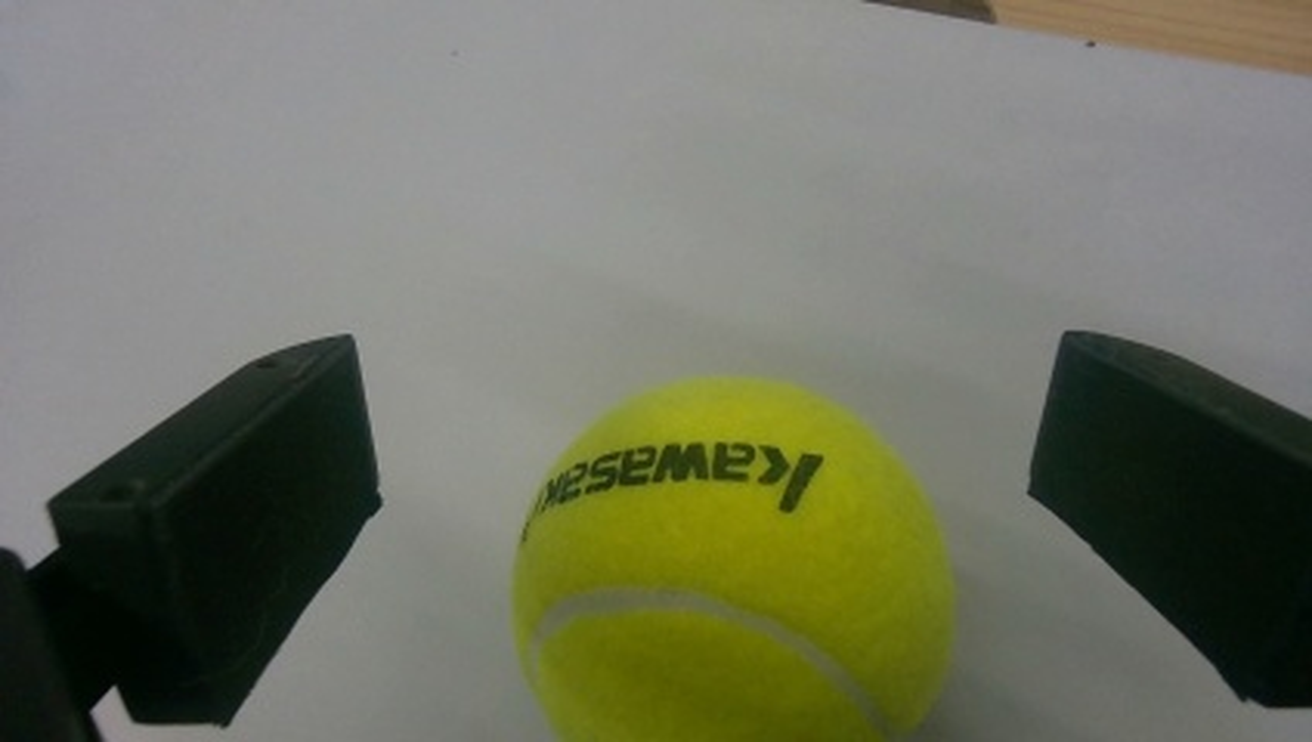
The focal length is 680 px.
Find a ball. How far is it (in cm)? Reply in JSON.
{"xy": [734, 564], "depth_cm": 8.2}
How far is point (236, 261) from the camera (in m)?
0.201
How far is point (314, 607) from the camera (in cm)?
15.5
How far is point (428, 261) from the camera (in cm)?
18.8
